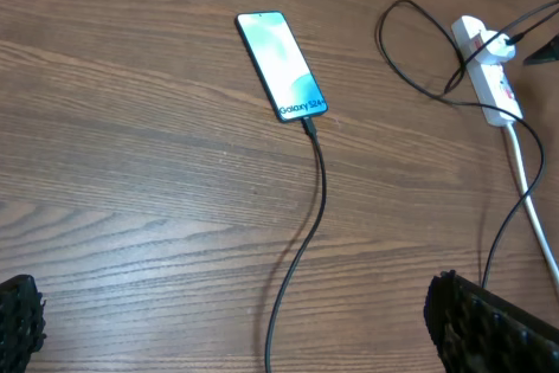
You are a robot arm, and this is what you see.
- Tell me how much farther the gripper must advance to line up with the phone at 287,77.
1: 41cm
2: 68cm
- 1
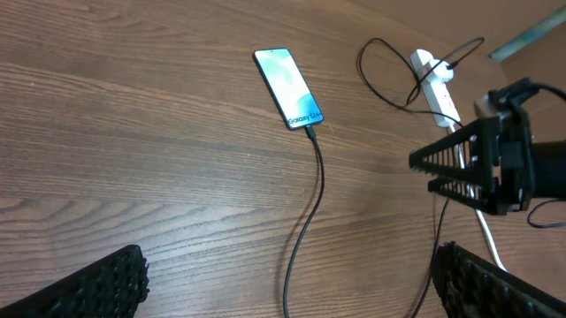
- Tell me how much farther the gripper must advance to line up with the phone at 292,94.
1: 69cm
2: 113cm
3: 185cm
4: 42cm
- 4
